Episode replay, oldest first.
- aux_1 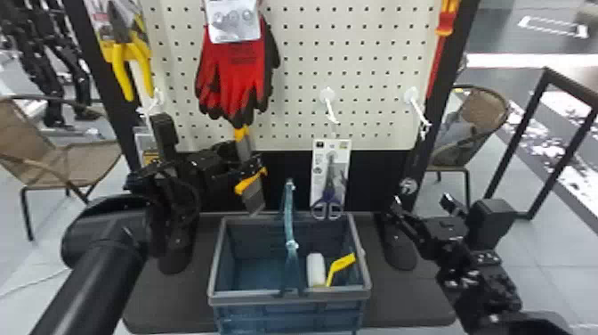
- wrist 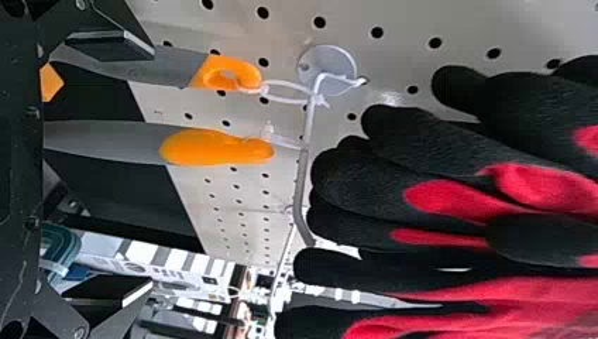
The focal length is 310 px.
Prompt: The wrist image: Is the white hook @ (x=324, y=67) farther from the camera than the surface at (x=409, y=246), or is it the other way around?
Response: the white hook @ (x=324, y=67)

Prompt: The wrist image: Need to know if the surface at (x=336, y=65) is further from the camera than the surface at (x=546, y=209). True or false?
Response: true

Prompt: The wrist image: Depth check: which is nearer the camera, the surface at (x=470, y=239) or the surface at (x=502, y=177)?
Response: the surface at (x=502, y=177)

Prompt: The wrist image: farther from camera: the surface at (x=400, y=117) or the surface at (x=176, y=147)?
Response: the surface at (x=176, y=147)

